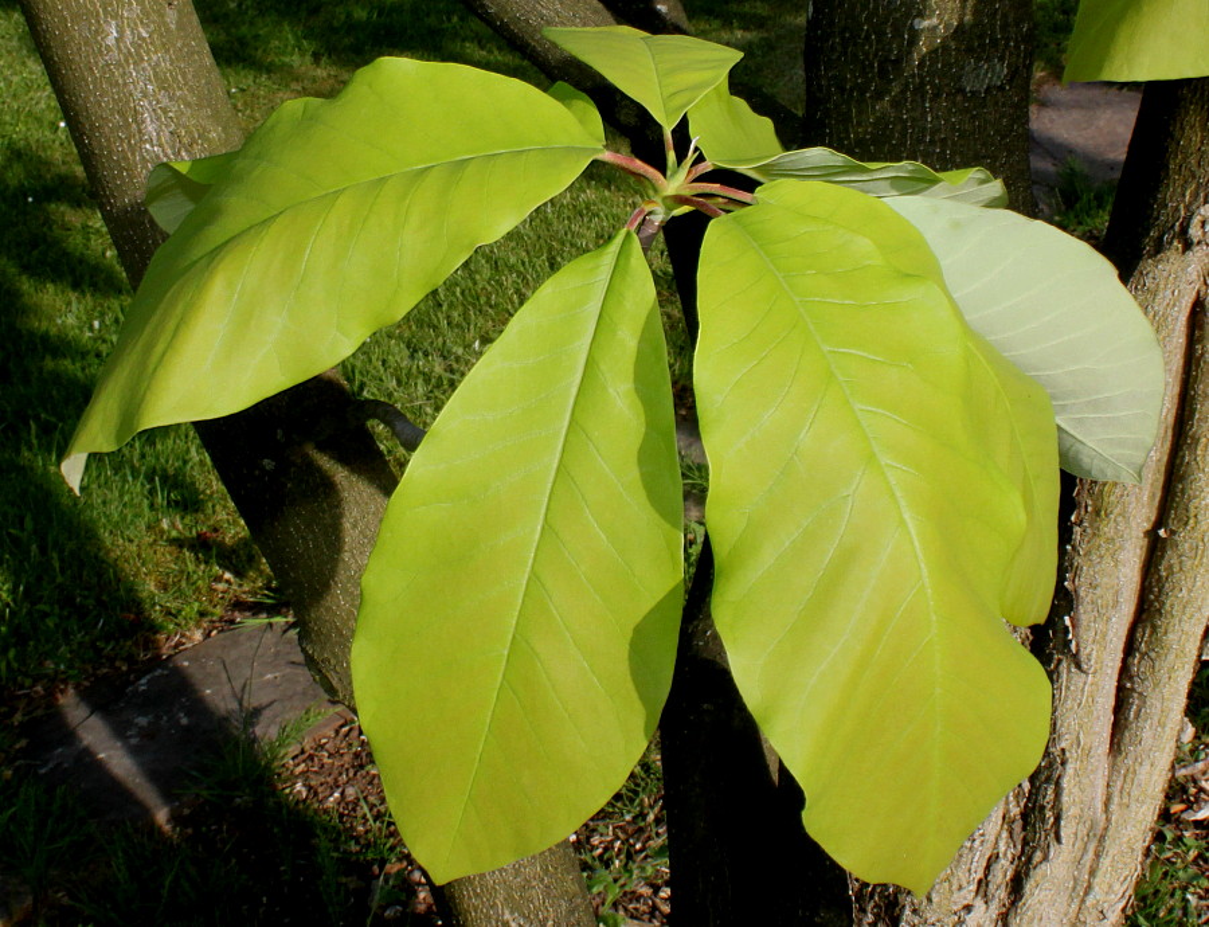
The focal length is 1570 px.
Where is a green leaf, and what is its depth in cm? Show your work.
Location: (872, 525)
Edge pixels: (813, 187), (931, 880)
Apparent span = sqrt((931 - 813)^2 + (880 - 187)^2) = 703 px
Actual span ≈ 28.0 cm
Distance = focal length * actual span / apparent span = 1570 * 28.0 / 703 = 62.5 cm
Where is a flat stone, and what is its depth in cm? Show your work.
Location: (171, 719)
Edge pixels: (42, 778), (302, 660)
Apparent span = sqrt((302 - 42)^2 + (778 - 660)^2) = 286 px
Actual span ≈ 35.4 cm
Distance = focal length * actual span / apparent span = 1570 * 35.4 / 286 = 194.3 cm
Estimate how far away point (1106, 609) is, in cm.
96.4
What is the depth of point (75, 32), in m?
0.988
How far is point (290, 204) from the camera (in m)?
0.678
